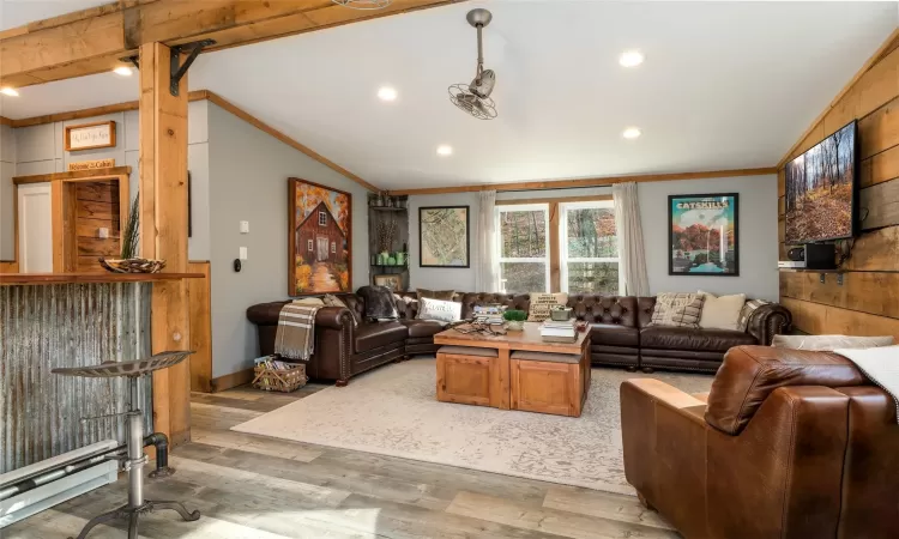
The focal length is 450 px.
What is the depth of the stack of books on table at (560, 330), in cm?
352.7
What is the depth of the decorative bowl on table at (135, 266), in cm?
231.4
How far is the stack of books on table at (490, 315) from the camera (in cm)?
420.3
